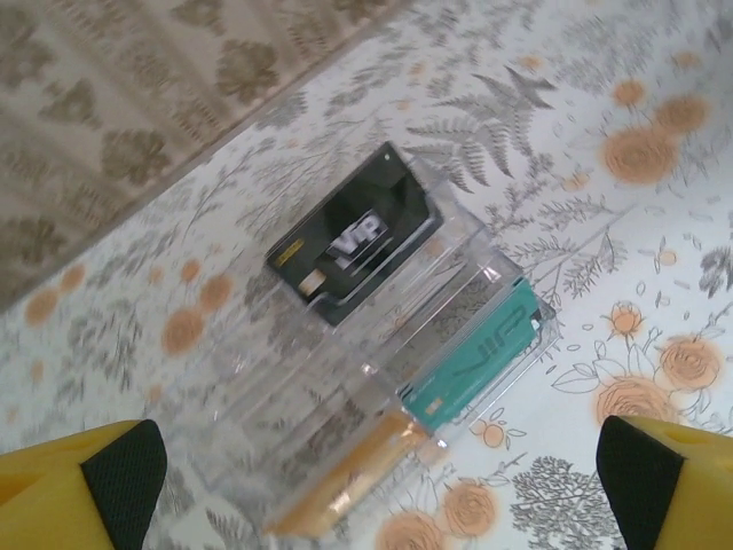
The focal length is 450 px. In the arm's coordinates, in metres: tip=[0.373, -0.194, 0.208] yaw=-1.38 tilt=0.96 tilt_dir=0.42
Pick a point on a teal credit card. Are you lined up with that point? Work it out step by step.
Teal credit card: pixel (436, 398)
Going straight down, the gripper lands at: (482, 477)
Offset right in the image ≈ -0.016 m
Offset up in the image ≈ 0.039 m
Image right, in the arm's axes = (cos(yaw), sin(yaw)) = (cos(-1.38), sin(-1.38)) = (0.190, -0.982)
Image up, in the arm's axes = (-sin(yaw), cos(yaw)) = (0.982, 0.190)
Move = offset right × image right + offset up × image up = -0.016 × (0.190, -0.982) + 0.039 × (0.982, 0.190) = (0.035, 0.023) m
Goal = tip + move = (0.373, -0.194) + (0.035, 0.023) = (0.408, -0.171) m
Length of the move = √(0.035² + 0.023²) = 0.042 m
Lined up (within 0.02 m)? 0.042 ≥ 0.02, so no
